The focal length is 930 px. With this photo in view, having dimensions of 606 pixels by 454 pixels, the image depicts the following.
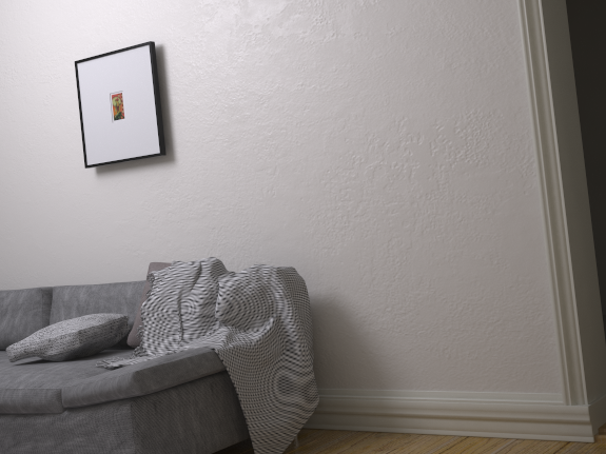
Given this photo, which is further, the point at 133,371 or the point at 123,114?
the point at 123,114

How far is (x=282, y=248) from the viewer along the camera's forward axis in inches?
171

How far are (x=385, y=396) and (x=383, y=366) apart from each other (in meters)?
0.13

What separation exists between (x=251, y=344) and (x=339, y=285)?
0.57 meters

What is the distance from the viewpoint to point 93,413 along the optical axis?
11.3 ft

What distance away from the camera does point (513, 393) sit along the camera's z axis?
12.1ft

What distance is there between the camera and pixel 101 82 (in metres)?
4.90

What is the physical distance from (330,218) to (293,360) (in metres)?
0.67

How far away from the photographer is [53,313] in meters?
4.83

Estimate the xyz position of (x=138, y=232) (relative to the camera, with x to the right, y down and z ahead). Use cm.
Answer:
(-85, 3, 491)

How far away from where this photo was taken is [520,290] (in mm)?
3655

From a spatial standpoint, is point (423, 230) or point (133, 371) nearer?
point (133, 371)

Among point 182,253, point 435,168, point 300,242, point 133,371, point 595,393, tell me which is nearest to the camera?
point 133,371

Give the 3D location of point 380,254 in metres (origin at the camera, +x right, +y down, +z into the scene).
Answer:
(0.34, 0.12, 4.03)

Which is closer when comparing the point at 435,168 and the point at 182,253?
the point at 435,168

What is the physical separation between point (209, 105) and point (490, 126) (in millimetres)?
1504

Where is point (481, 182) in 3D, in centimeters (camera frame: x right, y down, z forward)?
(72, -18, 372)

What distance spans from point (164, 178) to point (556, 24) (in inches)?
83.9

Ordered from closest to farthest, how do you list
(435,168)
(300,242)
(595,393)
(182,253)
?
(595,393), (435,168), (300,242), (182,253)

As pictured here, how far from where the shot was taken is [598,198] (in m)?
6.83

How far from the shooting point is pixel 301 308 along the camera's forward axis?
4130mm

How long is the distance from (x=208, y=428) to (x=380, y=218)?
3.71 feet

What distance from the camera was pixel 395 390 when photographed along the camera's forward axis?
13.2 feet
